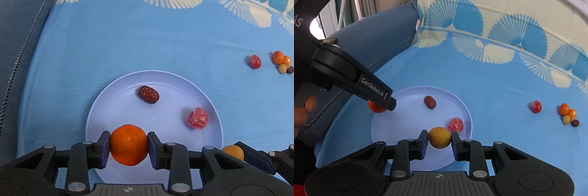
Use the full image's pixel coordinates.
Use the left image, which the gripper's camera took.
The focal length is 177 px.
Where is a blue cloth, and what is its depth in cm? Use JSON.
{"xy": [135, 41], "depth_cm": 33.5}
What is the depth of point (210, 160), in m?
0.079
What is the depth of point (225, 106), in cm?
28.2
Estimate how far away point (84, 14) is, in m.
0.363
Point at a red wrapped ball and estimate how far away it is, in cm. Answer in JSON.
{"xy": [198, 119], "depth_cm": 23.8}
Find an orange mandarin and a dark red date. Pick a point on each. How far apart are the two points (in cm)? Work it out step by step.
Orange mandarin: pixel (128, 144), depth ~ 13.1 cm
Dark red date: pixel (148, 94), depth ~ 26.0 cm
Offset across the image ~ 4.6 cm
Depth offset = 26.0 - 13.1 = 12.9 cm
Total distance = sqrt(offset across the image**2 + depth offset**2) = sqrt(4.6**2 + 12.9**2) = 13.7 cm
